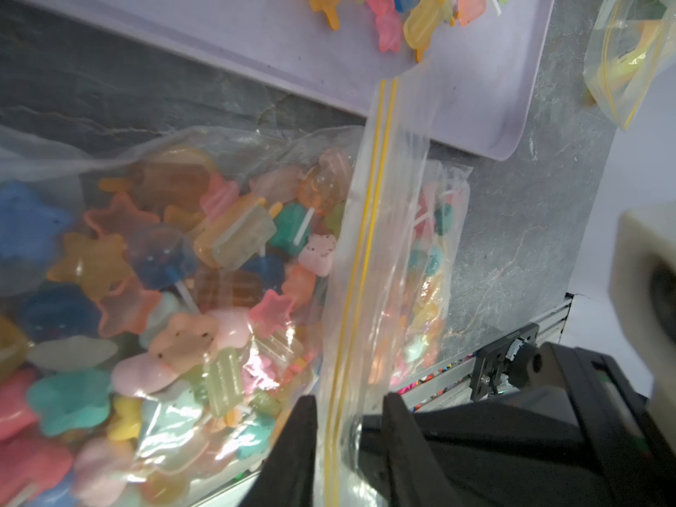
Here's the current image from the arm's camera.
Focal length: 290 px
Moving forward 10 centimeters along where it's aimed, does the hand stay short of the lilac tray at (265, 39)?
no
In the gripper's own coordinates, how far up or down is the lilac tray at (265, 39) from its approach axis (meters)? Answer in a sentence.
The up/down move of the end effector in its own frame that lines it up with the lilac tray at (265, 39) is 0.108 meters up.
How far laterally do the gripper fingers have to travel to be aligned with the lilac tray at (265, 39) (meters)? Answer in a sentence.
In the left-right direction, the lilac tray at (265, 39) is displaced from the claw by 0.032 meters left.
